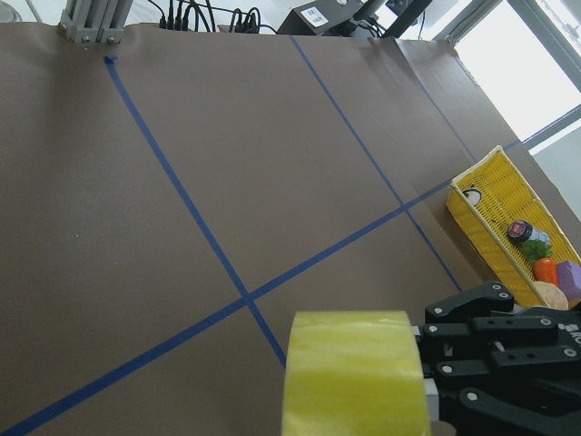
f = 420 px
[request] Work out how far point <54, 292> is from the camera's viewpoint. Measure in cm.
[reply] 37.7 cm
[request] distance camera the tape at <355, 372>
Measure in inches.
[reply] 6.1 in
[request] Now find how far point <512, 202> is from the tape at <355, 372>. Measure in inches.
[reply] 37.7 in
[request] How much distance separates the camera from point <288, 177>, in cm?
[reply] 62.5 cm
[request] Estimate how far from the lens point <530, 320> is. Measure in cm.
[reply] 22.6 cm
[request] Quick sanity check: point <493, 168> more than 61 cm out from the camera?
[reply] yes
